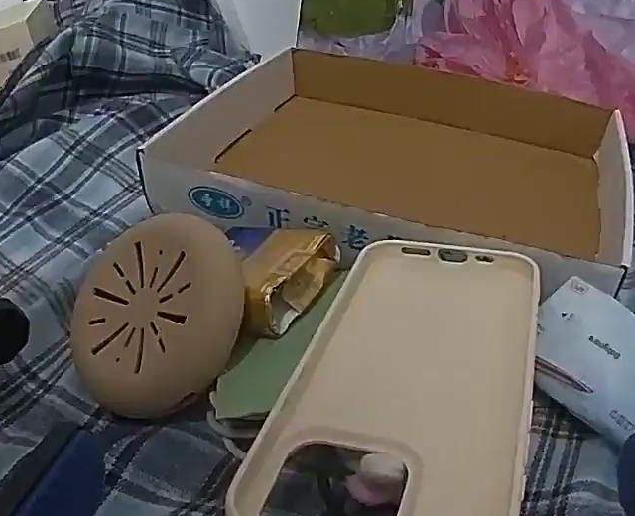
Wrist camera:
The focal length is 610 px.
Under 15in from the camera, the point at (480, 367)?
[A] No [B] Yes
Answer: [B] Yes
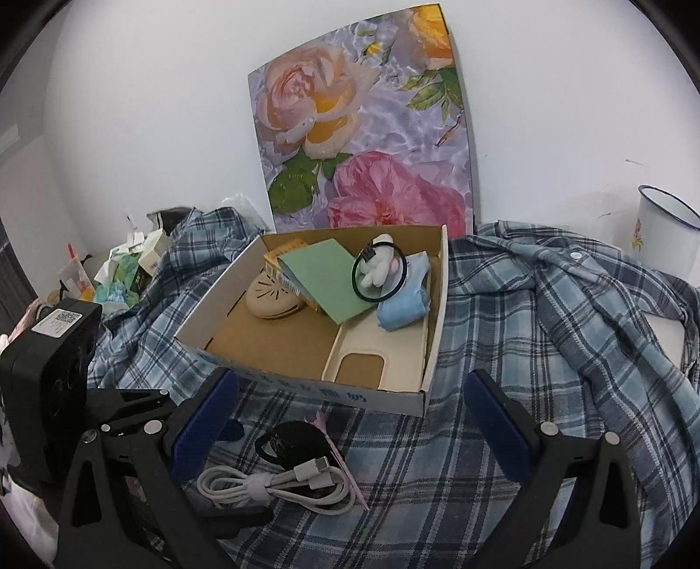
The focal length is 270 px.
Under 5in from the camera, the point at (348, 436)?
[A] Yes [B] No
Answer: [B] No
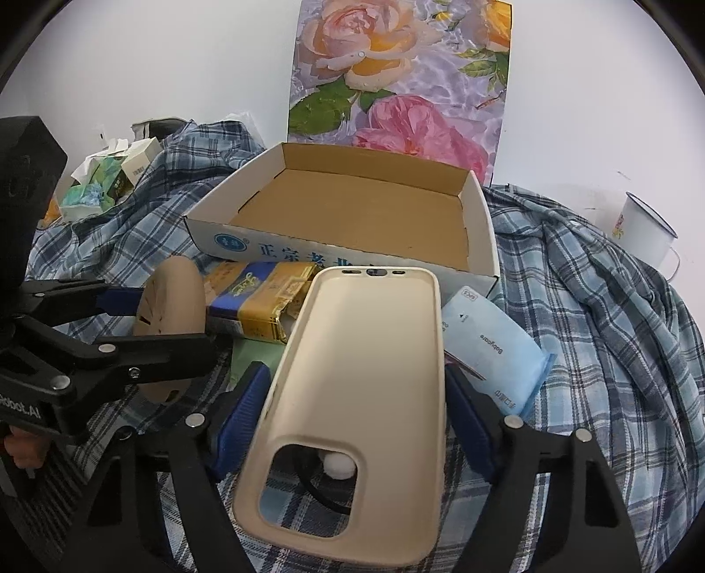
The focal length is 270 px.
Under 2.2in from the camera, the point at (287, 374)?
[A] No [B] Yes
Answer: [A] No
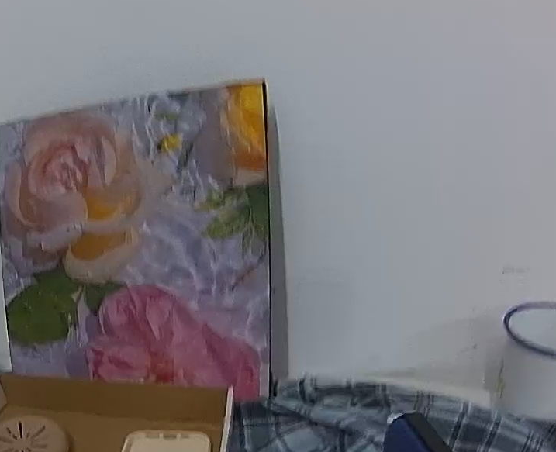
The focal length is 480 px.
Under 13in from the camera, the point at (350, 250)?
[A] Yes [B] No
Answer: [B] No
